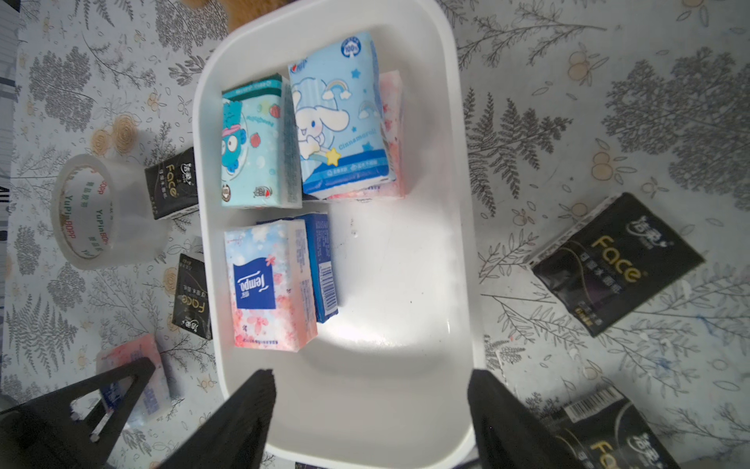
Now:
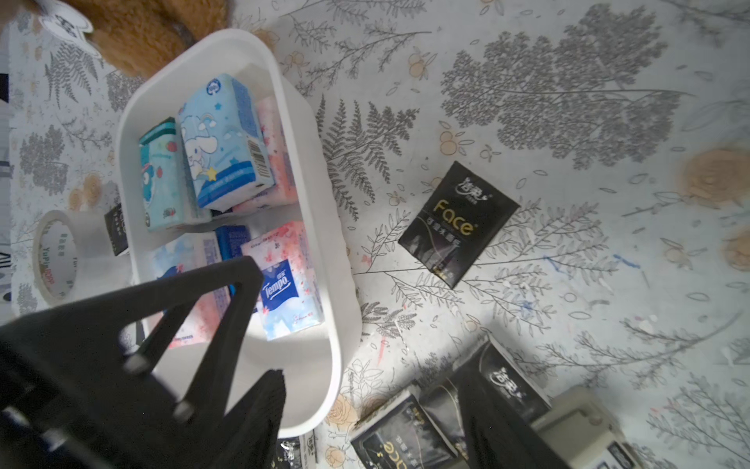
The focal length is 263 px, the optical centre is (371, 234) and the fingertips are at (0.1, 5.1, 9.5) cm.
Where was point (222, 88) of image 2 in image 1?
[362, 51]
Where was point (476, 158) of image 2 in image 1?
[636, 190]
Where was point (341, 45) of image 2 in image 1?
[482, 23]
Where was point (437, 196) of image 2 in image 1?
[596, 229]
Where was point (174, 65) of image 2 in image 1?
[299, 7]
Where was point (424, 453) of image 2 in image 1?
out of view
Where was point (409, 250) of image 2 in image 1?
[548, 284]
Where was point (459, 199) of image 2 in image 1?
[630, 240]
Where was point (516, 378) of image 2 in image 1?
[659, 447]
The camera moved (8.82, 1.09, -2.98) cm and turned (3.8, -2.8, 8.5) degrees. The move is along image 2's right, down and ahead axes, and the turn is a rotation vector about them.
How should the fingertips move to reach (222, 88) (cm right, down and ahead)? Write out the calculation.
Match in image 1: (362, 51)
Lens distortion: small
Without the rotation = (362, 51) rotated by (-3.8, 2.8, -8.5) degrees = (350, 78)
Shift in x = 350 - 222 = 128 px
Pixels from centre = 350 - 371 = -21 px
Depth = (focal length × move right - pixels from centre × move ahead) / shift = (263 × 8.82 - (-21) × (-2.98)) / 128 = (2319.66 - 62.58) / 128 = 2257.08 / 128 = 17.6 cm
Right of the camera ≈ -10.0 cm
Down from the camera ≈ -9.1 cm
From the fingertips = (right, down, depth) - fingertips = (-10.0, -9.1, 17.6) - (0.1, 5.1, 9.5) = (-10.1, -14.2, 8.1) cm
Between the fingers? no
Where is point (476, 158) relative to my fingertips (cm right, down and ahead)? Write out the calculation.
Match in image 1: (636, 190)
Lens distortion: small
Without the rotation = (636, 190) rotated by (-3.8, 2.8, -8.5) degrees = (650, 165)
Shift in x = 650 - 476 = 174 px
Pixels from centre = 650 - 371 = 279 px
Depth = (focal length × move right - pixels from centre × move ahead) / shift = (263 × 8.82 - 279 × (-2.98)) / 174 = (2319.66 - (-831.42)) / 174 = 3151.08 / 174 = 18.1 cm
Right of the camera ≈ 7.3 cm
Down from the camera ≈ -4.9 cm
From the fingertips = (right, down, depth) - fingertips = (7.3, -4.9, 18.1) - (0.1, 5.1, 9.5) = (7.2, -10.0, 8.6) cm
Between the fingers? no
